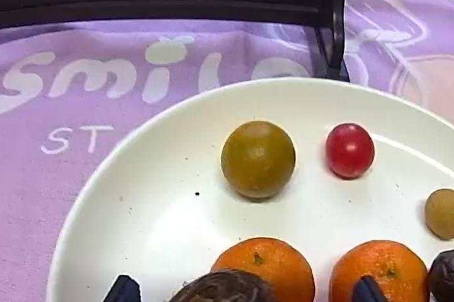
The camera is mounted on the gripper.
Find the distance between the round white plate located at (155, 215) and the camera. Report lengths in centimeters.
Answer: 19.4 centimeters.
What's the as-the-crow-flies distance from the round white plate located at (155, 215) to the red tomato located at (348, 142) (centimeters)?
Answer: 10.9 centimeters.
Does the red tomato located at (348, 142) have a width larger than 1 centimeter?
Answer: Yes.
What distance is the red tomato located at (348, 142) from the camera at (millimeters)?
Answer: 210 millimeters.
